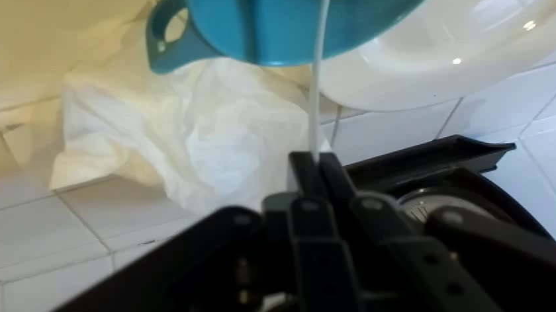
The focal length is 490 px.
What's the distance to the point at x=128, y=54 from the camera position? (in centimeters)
24.4

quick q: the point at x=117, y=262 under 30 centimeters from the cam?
No

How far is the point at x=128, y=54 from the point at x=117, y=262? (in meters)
0.316

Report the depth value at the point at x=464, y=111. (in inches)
18.2

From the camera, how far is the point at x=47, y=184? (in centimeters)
26.2

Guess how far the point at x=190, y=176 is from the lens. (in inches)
11.3

